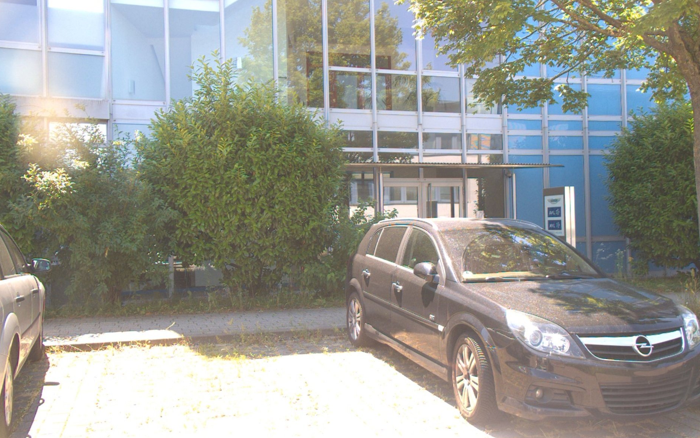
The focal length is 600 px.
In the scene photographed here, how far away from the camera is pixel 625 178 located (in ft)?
45.5

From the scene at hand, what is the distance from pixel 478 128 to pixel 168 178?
8771 millimetres

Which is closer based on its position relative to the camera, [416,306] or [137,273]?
[416,306]

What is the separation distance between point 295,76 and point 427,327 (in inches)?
521

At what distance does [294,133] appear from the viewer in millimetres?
10300

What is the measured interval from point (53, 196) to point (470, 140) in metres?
11.7

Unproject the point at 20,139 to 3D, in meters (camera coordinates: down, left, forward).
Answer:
(-1.09, 4.77, 8.77)

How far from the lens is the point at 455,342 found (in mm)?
4774

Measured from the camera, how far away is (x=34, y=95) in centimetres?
1238

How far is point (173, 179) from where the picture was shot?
31.5 feet

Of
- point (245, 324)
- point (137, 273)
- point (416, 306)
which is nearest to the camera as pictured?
point (416, 306)

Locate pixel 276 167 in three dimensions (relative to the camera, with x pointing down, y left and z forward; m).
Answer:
(-0.77, 1.16, 9.59)

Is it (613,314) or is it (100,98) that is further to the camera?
(100,98)

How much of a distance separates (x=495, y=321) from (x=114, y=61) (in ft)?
38.0

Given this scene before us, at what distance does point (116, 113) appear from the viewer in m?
12.9

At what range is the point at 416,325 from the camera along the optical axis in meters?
5.49

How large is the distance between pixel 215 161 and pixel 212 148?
0.64 ft

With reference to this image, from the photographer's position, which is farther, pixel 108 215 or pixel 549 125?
pixel 549 125

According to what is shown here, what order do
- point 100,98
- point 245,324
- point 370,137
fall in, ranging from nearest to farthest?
1. point 245,324
2. point 100,98
3. point 370,137

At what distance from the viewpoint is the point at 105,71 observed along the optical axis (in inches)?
505

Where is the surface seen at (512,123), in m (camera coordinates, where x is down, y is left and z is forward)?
(-2.38, -4.26, 15.77)

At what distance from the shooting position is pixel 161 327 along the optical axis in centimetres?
800

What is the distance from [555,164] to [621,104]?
3944 mm
